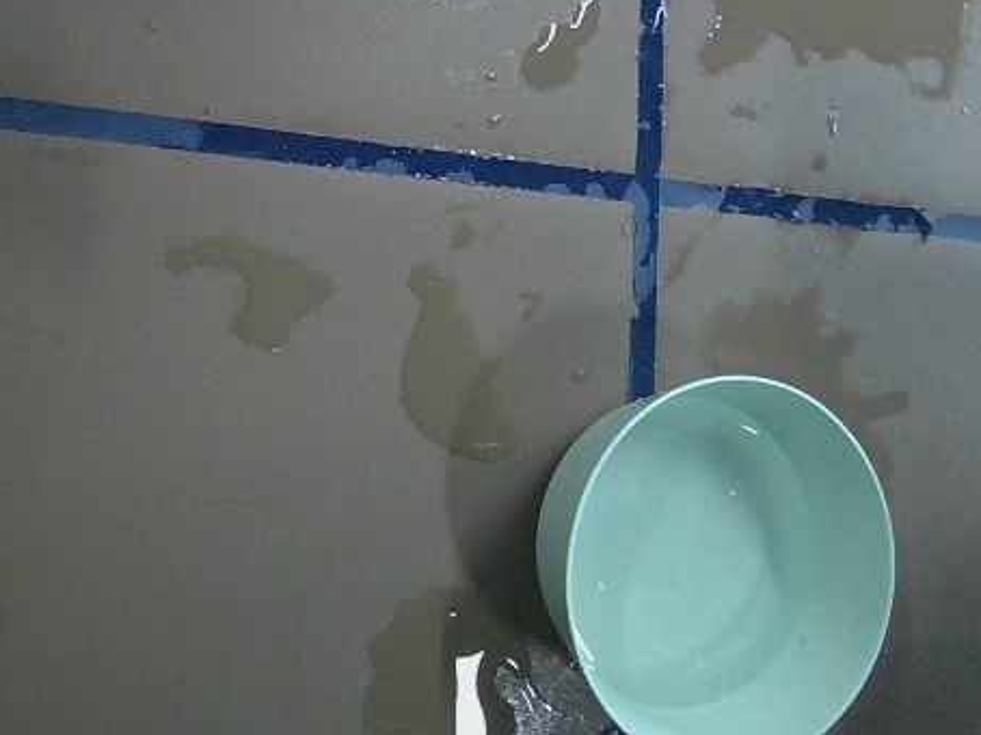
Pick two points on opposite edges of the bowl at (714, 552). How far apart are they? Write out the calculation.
True span ≈ 11.9 cm
Edge pixels: (536, 556), (893, 556)
Span in pixels = 893 - 536 = 357 px
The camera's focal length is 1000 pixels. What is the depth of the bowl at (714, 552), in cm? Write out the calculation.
Depth = focal length * true span / span in pixels = 1000 * 11.9 / 357 = 33.3 cm
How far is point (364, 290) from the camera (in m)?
0.33
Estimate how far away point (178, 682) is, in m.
0.30
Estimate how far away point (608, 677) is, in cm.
32.5
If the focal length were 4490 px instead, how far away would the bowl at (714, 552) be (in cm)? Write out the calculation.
Depth = focal length * true span / span in pixels = 4490 * 11.9 / 357 = 149.7 cm
